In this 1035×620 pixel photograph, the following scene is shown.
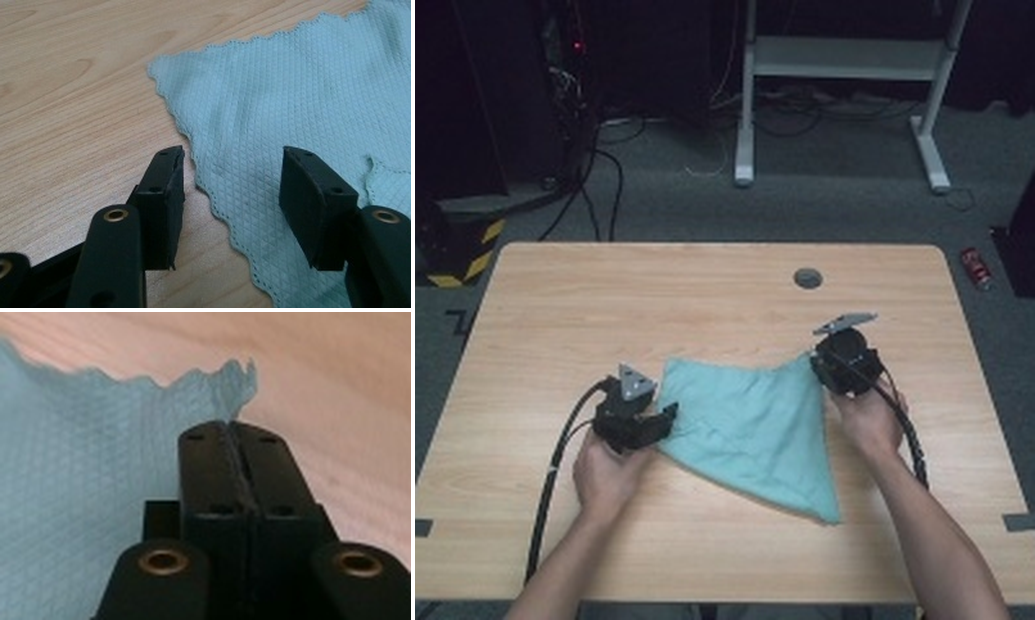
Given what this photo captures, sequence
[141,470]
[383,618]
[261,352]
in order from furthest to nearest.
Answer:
[261,352] > [141,470] > [383,618]

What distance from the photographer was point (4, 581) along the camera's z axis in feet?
0.39

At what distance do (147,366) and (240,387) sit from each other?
0.03m

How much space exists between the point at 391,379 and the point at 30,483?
0.323 feet

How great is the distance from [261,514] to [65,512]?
0.07m

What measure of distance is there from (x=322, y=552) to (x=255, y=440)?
0.03 metres

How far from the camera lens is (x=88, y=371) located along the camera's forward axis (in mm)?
149

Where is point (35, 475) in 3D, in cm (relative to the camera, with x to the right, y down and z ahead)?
(-4.1, 0.2, 13.8)

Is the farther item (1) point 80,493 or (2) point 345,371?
(2) point 345,371

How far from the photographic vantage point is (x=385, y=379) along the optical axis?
158mm

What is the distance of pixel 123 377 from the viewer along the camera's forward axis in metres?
0.15

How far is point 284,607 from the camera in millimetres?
81

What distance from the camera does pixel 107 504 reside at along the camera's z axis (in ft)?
0.41

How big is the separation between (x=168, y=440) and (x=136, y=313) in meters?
0.05

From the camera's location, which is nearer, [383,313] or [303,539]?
[303,539]

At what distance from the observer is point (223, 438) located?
106mm

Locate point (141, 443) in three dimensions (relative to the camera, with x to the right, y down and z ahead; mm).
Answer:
(-15, -5, 132)

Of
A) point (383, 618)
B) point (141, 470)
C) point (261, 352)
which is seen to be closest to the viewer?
point (383, 618)

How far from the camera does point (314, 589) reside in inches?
2.89

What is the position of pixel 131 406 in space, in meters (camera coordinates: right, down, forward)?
(-0.018, -0.014, 0.137)

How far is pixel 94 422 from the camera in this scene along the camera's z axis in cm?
13.8

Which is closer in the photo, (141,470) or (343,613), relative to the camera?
(343,613)
